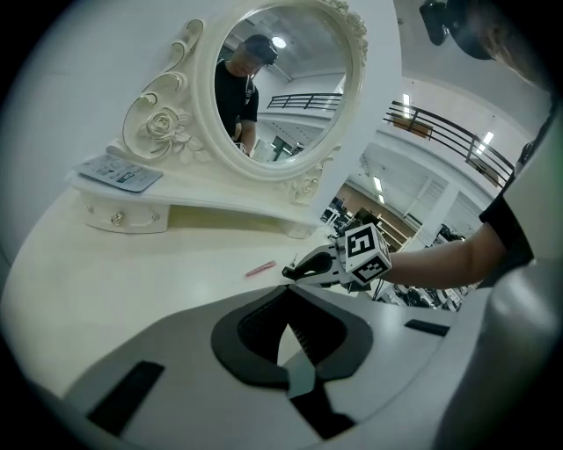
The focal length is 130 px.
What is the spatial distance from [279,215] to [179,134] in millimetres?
322

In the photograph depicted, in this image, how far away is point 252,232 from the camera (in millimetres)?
404

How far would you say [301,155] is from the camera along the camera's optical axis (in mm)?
467

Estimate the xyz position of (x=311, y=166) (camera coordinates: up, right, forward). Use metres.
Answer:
(0.220, 0.110, 0.483)

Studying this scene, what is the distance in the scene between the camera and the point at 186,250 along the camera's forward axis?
0.727 ft

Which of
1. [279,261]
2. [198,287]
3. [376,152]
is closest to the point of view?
[198,287]

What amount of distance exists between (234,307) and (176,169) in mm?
331

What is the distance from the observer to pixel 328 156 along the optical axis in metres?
0.502

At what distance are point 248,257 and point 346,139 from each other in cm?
61.3

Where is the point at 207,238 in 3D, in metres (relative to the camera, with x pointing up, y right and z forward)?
(-0.035, -0.173, 0.279)

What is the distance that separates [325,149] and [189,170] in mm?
471

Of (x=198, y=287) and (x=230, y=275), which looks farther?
(x=230, y=275)

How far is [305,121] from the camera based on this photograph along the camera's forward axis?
11.561 feet

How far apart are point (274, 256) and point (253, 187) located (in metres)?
0.222

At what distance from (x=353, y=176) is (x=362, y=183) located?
39.8 cm

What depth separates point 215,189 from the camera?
31.1 centimetres

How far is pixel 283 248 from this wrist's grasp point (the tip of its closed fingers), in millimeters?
315

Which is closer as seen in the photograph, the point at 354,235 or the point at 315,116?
the point at 354,235

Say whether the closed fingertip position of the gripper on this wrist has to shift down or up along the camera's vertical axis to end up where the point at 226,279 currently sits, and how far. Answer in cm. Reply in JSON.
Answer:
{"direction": "down", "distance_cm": 5.0}

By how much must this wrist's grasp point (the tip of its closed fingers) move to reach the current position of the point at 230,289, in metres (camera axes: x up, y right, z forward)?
(-0.063, -0.101, 0.099)

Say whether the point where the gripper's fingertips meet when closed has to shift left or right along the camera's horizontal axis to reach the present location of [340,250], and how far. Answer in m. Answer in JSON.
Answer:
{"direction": "right", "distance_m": 0.113}

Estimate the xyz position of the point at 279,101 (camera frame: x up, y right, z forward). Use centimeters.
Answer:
(464.8, -14.6, 400.4)

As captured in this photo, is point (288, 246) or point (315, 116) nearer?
point (288, 246)

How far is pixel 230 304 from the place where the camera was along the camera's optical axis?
73mm

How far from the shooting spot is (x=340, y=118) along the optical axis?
1.407 ft

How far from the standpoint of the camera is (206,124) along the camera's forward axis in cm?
22.2

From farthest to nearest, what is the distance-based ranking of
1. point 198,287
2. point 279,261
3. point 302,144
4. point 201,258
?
point 302,144 → point 279,261 → point 201,258 → point 198,287
